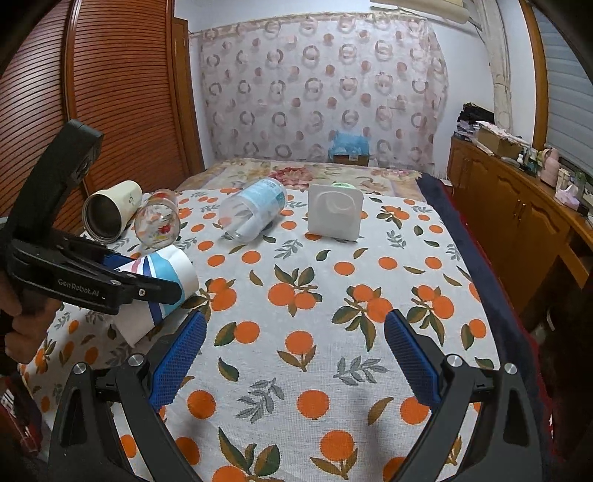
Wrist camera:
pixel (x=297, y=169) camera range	1327 millimeters
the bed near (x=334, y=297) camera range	200 millimeters
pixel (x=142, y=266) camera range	159 millimeters
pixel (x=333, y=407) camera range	122 millimeters
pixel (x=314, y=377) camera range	141 millimeters
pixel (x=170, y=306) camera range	170 millimeters
